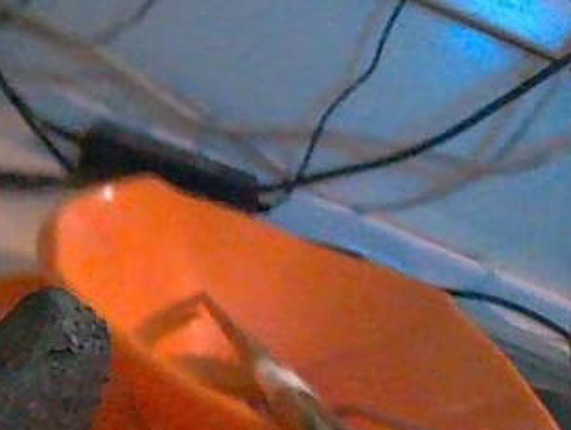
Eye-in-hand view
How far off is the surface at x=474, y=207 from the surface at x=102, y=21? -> 31.7 cm
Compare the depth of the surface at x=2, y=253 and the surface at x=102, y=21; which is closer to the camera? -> the surface at x=2, y=253
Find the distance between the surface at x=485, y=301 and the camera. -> 59.6 cm
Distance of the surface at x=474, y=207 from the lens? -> 58.6 cm
